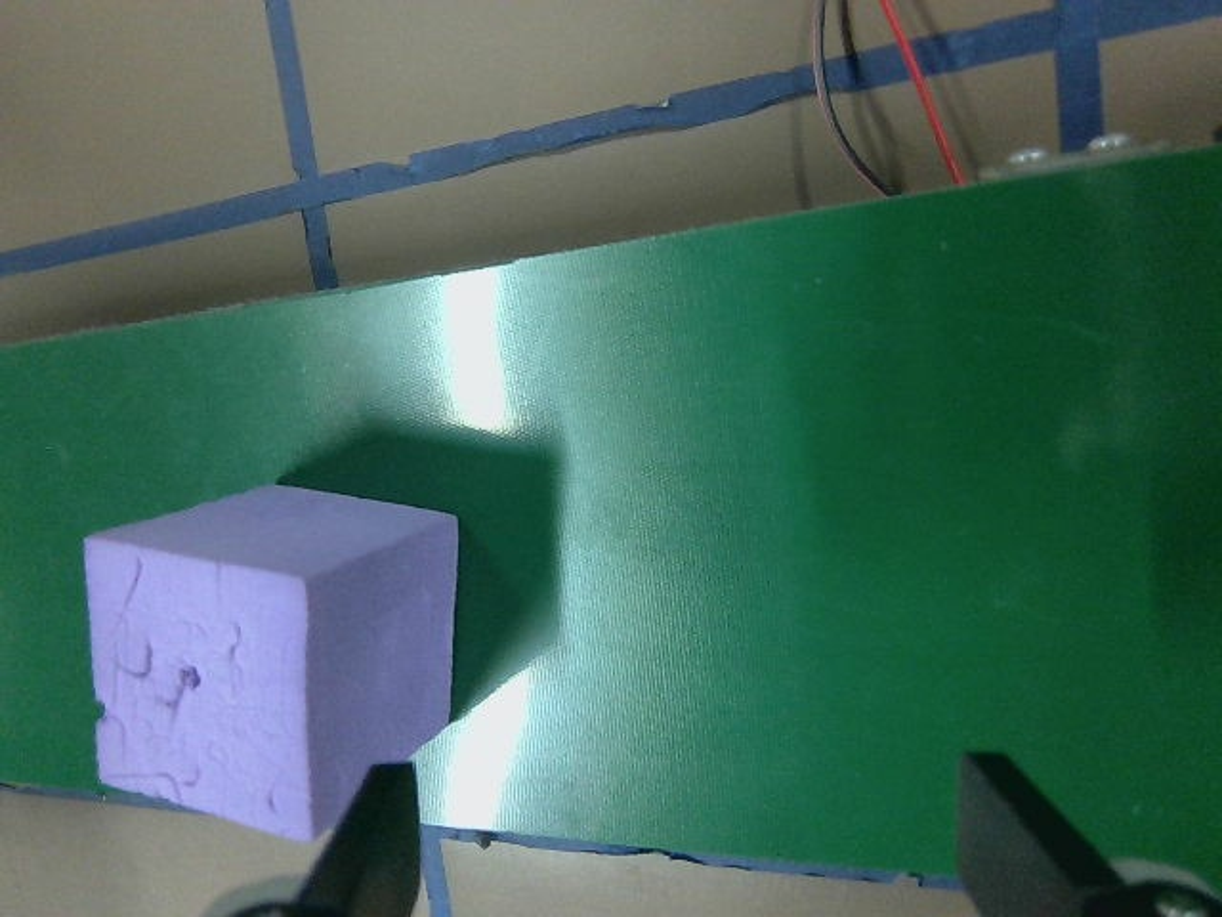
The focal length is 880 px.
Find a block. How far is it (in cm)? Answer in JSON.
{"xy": [273, 621], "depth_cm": 18.1}
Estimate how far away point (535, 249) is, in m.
0.279
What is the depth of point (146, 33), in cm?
31.5
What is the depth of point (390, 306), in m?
0.222
